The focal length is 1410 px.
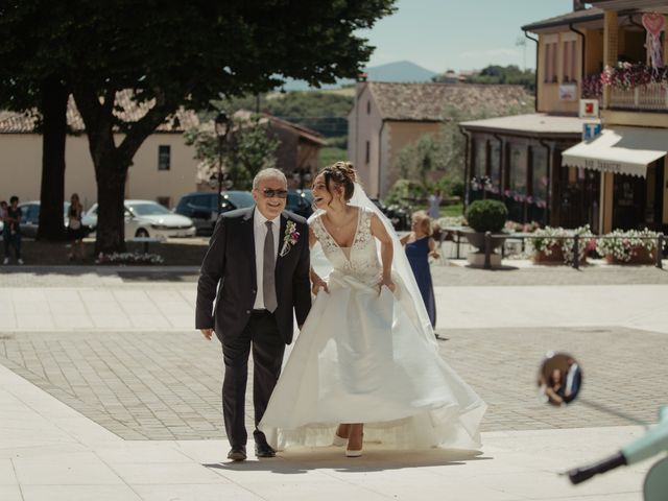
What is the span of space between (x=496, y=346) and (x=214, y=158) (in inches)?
2396

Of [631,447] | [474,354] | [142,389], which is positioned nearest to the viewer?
[631,447]

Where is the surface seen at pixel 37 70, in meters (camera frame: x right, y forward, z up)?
(-6.20, 29.44, 3.76)

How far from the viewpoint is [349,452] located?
9.25m

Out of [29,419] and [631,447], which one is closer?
[631,447]

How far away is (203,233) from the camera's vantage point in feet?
149

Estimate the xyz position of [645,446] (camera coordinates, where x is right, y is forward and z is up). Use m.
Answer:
(1.00, 4.54, -0.63)

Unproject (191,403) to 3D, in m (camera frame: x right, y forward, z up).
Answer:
(-1.21, 12.00, -1.30)

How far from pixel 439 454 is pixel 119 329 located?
9.74m

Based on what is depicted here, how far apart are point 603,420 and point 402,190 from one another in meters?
61.9

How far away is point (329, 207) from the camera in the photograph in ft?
31.0

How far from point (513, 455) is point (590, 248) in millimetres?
21861

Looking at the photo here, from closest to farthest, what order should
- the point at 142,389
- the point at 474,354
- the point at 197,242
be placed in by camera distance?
the point at 142,389
the point at 474,354
the point at 197,242

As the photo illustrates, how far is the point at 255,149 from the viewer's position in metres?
78.9

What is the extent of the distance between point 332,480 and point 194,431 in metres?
2.74

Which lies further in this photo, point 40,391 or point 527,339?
point 527,339

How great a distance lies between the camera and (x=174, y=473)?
8.12 metres

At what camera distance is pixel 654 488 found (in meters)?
4.62

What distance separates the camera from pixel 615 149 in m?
34.9

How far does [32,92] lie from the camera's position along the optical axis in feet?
117

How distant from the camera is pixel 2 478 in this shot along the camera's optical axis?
777 cm

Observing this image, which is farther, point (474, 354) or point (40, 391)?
point (474, 354)

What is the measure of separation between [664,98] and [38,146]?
145 ft
